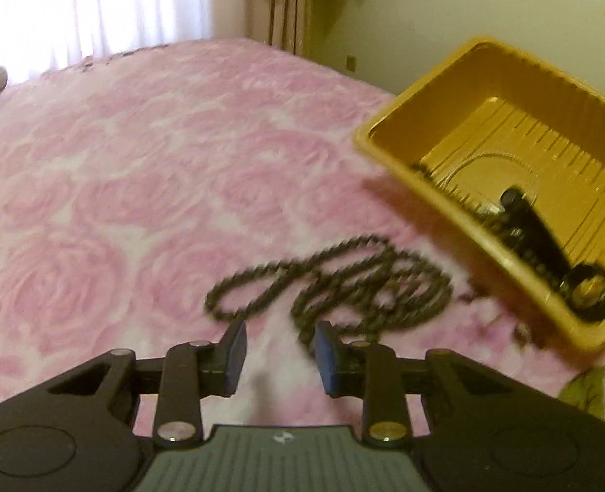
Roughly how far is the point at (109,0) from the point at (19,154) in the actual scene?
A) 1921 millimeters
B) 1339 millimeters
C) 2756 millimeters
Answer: B)
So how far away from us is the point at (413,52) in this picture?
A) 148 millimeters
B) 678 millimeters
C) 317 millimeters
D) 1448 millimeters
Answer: D)
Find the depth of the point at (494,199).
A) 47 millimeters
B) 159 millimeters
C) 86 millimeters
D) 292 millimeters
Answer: D)
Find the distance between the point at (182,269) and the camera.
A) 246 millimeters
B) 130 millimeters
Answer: A)
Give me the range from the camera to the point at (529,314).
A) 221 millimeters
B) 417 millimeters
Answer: A)
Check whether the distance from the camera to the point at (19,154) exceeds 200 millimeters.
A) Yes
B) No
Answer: A)
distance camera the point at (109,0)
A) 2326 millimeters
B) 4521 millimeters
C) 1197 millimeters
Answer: C)
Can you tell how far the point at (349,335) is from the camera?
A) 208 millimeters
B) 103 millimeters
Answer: A)
